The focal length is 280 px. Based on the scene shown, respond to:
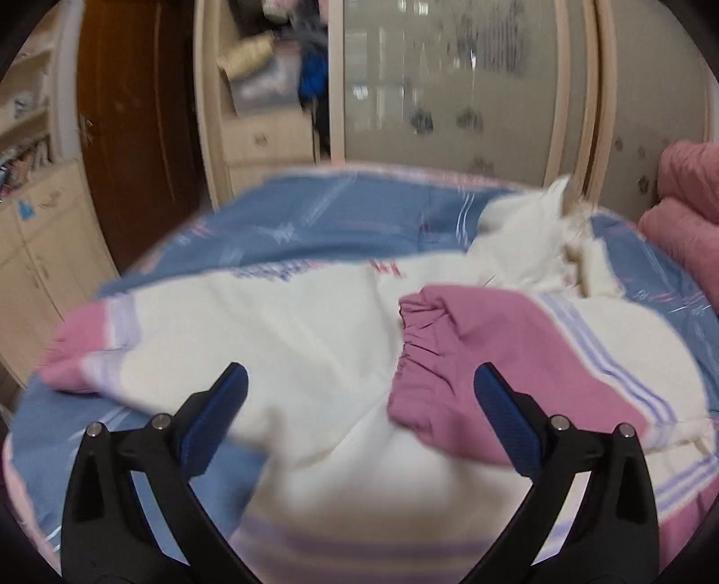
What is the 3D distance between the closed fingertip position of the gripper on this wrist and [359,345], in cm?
7.7

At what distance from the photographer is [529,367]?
17.8cm

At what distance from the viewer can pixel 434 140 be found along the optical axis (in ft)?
2.67

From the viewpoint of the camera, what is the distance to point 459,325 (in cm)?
19.7

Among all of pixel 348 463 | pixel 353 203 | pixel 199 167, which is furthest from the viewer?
pixel 199 167

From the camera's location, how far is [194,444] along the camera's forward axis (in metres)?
0.06

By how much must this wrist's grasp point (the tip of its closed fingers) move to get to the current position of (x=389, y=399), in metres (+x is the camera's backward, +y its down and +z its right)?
(-0.032, 0.036, 0.018)

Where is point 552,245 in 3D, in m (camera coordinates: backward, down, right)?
(-0.280, -0.051, 0.236)

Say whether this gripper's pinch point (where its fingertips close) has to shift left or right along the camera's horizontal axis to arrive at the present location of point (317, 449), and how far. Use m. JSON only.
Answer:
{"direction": "left", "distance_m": 0.024}

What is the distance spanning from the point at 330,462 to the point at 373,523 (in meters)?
0.05

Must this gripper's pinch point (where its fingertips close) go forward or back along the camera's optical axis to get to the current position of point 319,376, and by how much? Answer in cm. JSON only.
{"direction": "forward", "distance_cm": 4.7}

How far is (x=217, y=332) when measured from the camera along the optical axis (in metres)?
0.19

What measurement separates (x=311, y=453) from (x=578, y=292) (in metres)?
0.35

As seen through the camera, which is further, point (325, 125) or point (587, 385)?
point (325, 125)

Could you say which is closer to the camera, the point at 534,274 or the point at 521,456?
the point at 521,456

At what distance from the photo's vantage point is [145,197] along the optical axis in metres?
1.35

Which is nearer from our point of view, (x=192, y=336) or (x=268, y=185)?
(x=192, y=336)

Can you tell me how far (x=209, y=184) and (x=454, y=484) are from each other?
130.3 centimetres

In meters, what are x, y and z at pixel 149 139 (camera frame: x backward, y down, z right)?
(-1.240, -0.972, -1.402)

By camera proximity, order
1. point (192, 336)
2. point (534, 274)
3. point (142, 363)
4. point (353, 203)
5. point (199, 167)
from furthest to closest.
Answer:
point (199, 167) > point (353, 203) > point (534, 274) > point (192, 336) > point (142, 363)

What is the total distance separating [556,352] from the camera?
7.36 inches

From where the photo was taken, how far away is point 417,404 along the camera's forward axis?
0.510ft

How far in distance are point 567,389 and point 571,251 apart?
26.0 cm

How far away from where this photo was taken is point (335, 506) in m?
0.11

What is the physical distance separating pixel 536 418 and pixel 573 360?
0.17 meters

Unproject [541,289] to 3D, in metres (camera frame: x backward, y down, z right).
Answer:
(-0.278, 0.004, 0.215)

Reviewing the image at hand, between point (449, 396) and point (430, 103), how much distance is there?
2.952 feet
